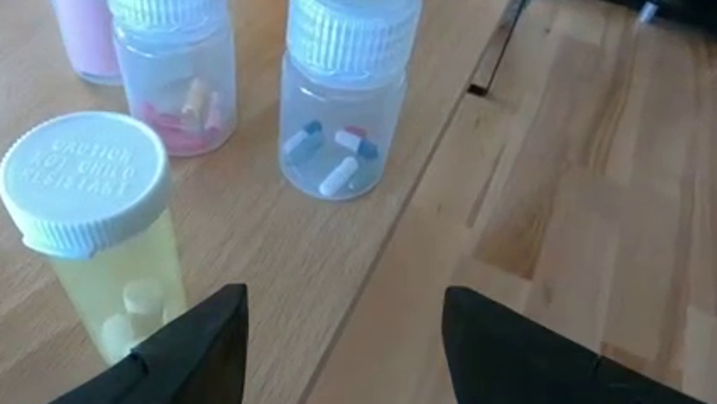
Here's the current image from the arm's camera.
Is the separation between the surface at (12, 247) and the camera under 33 cm? -> Yes
How far is the surface at (345, 173) from where the picture was taken? No need to be exact. -> 16 cm
Depth estimate for the surface at (158, 22), please. No need to be exact. -> 14 cm
What's the camera's distance to the surface at (76, 220)? No need to be exact. -> 8 cm
Compare the depth of the surface at (2, 112) and the surface at (646, 391); which is closer to the camera? -> The surface at (646, 391)
how far away is the surface at (2, 112) from the surface at (158, 22)
No need to be exact. -> 8 cm
What's the z-distance of the surface at (711, 325) from the camera? No need to be exact. -> 34 cm
What is the Euclidean distance between the surface at (12, 247) and the surface at (711, 325)? No need to be exact. -> 36 cm
